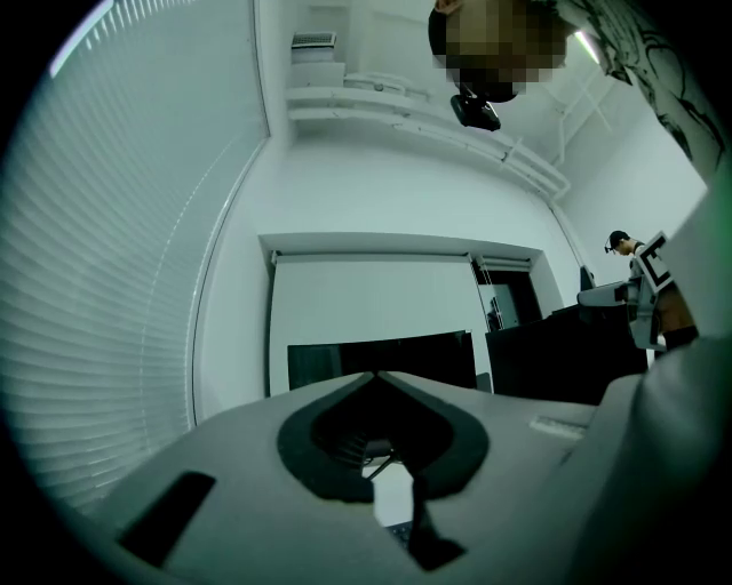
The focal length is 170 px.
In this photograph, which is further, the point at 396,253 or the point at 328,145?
the point at 328,145

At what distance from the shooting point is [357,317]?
0.85m

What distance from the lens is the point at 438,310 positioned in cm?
93.9

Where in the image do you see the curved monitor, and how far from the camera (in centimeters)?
[376, 357], 48.7 centimeters

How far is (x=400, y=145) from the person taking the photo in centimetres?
135.4

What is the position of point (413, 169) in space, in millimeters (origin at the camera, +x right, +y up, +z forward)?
(348, 970, 1185)

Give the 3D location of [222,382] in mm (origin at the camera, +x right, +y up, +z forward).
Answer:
(-495, -307, 436)

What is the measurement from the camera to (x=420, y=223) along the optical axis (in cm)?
94.4

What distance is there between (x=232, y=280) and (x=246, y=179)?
0.46 meters

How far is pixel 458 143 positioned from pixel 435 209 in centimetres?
86.8

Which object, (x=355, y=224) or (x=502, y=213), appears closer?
(x=355, y=224)

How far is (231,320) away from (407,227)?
0.94 metres

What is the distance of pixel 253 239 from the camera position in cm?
72.1

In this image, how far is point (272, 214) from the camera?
32.25 inches

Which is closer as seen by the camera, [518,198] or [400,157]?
[400,157]

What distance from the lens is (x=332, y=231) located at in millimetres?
827

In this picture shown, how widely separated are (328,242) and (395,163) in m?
0.90

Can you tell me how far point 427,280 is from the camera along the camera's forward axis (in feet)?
3.27
